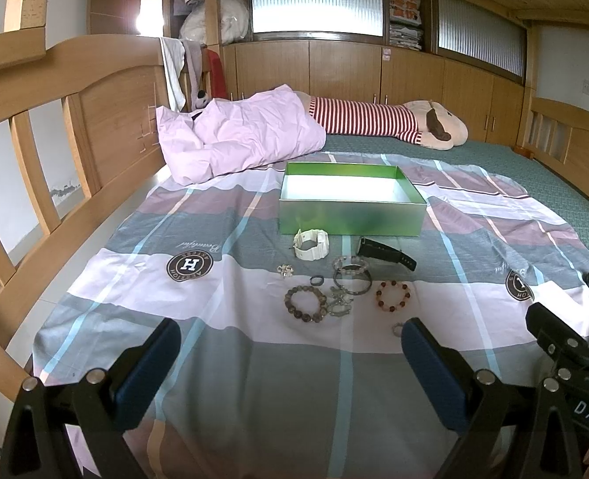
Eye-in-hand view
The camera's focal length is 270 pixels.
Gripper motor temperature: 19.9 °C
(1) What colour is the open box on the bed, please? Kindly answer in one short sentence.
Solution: The open box is green.
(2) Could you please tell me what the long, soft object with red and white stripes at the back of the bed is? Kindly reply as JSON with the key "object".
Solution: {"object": "stuffed animal"}
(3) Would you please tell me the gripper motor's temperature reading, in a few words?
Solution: 19.9 °C
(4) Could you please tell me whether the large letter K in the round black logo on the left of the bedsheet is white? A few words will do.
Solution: The letter is H, not K; it's white.
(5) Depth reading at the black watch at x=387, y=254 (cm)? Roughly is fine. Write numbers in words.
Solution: Forty-three centimetres
